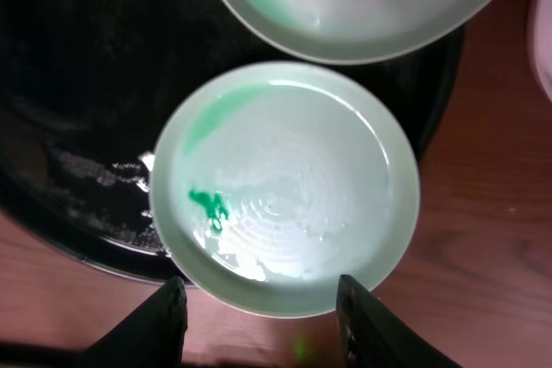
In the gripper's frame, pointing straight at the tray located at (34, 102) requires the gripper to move up.
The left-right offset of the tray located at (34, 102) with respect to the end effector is 163 millimetres to the left.
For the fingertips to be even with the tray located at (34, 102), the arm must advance 170 millimetres.
